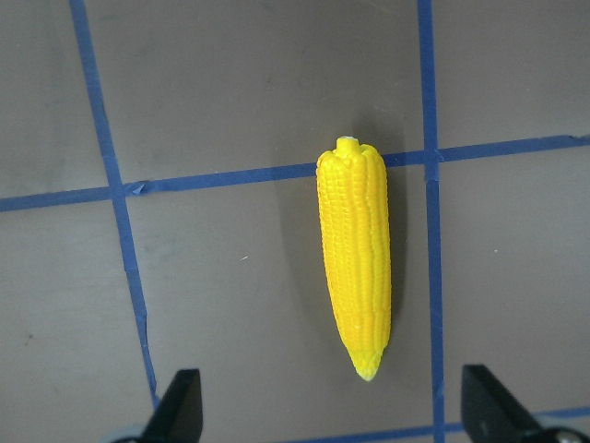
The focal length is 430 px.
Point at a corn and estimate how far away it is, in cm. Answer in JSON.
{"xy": [351, 173], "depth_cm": 27.4}
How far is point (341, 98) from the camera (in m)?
0.309
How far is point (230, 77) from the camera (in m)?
0.304
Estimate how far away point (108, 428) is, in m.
0.371
